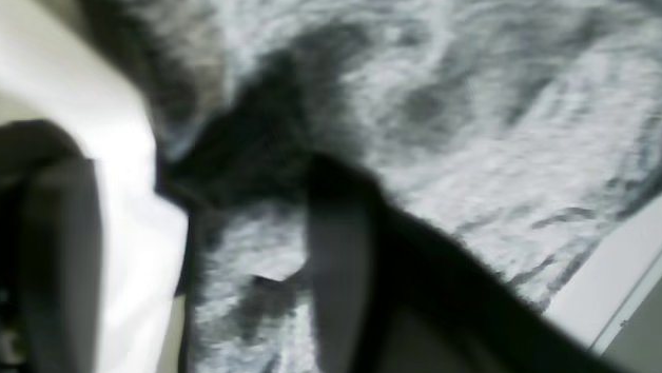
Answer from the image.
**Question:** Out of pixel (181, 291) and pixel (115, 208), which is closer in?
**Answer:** pixel (115, 208)

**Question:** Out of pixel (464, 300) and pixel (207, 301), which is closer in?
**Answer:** pixel (464, 300)

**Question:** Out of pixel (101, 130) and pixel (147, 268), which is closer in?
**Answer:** pixel (101, 130)

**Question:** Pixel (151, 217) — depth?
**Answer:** 112 millimetres

